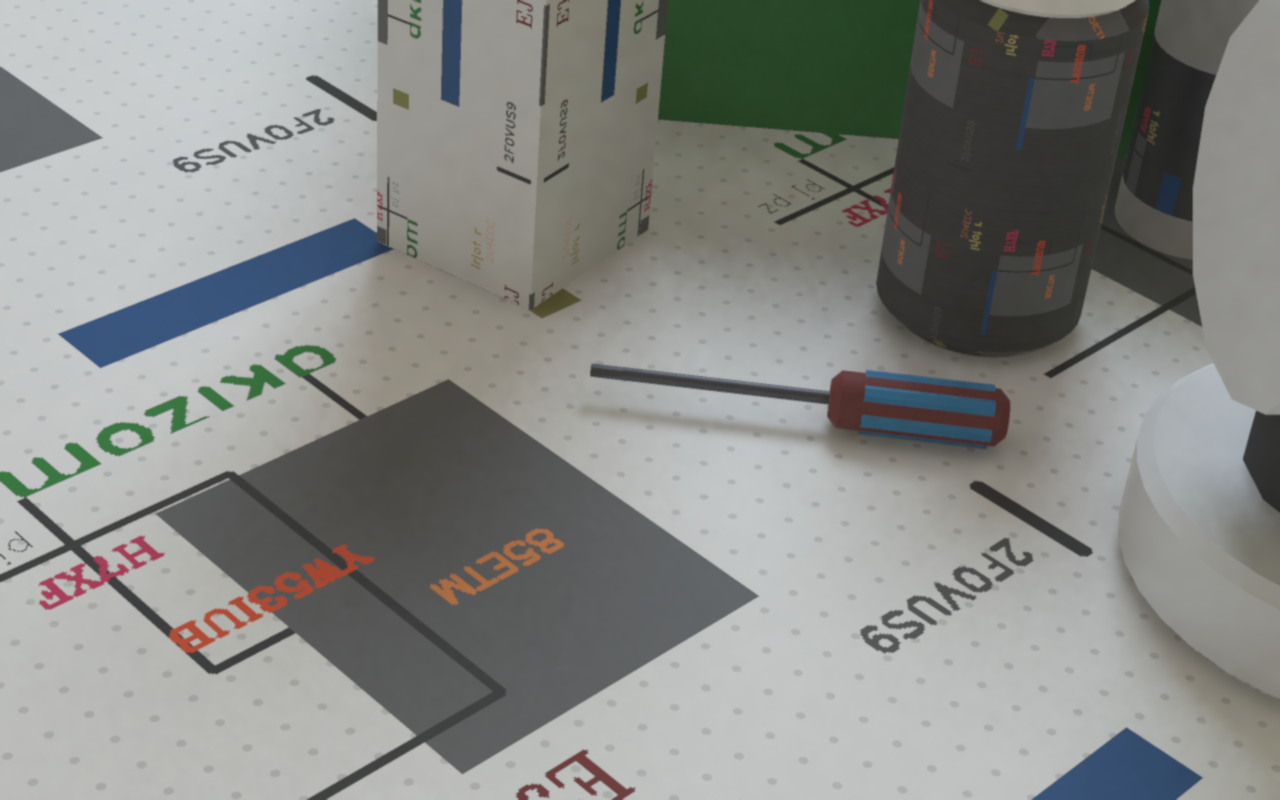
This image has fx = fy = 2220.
(1) Depth comparison between point (744, 87) and point (1071, 503): which is farther?
Solution: point (744, 87)
(2) Tell me if point (889, 223) is nearer to the camera than 500 millimeters. (Y/N)
Solution: N
(3) Determine whether the screwdriver at (871, 402) is located at a distance greater than 1000 millimeters from the camera. (Y/N)
Solution: N
(4) What's the camera's distance to point (448, 258) in millimeters? Number only.
Solution: 731
(5) How far do you reckon point (889, 223) is from the screwdriver at (871, 402) in millimeters? Number only.
Solution: 78
(6) Please verify whether the lens is less than 300 millimeters from point (972, 3). (Y/N)
Solution: N
(7) What distance is point (1167, 377) from the camera at in millimeters? Number only.
Solution: 716
(8) Length of the straight line joining point (448, 258) and point (1071, 503) in millimeters? Number only.
Solution: 219
